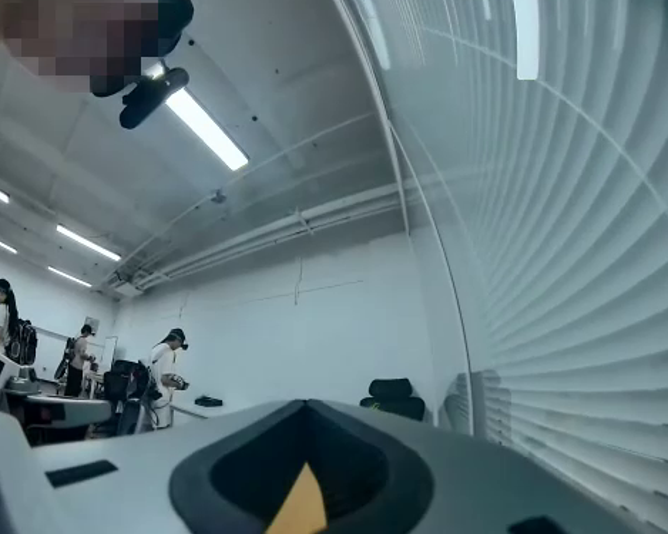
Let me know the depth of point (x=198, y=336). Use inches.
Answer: About 101.0 in
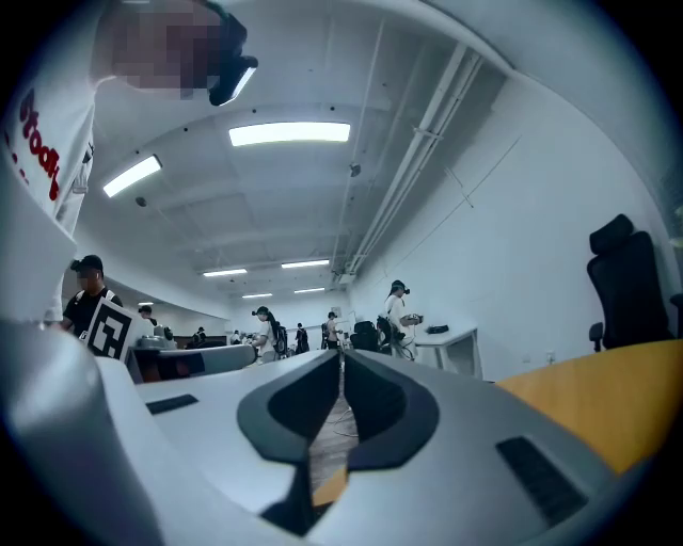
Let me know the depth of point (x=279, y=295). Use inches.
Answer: About 201.4 in
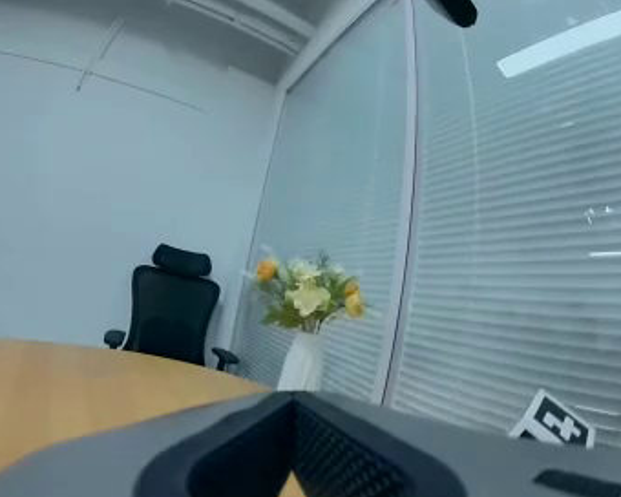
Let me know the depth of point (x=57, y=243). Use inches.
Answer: About 44.9 in
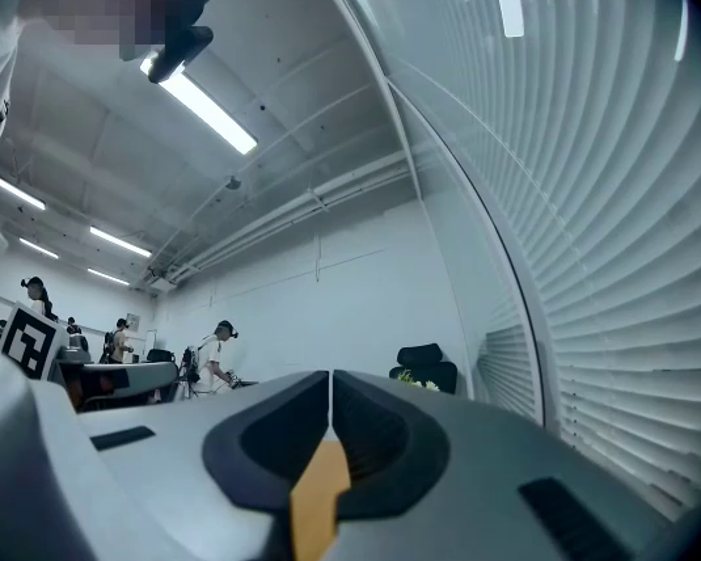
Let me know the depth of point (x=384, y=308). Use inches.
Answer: About 68.5 in
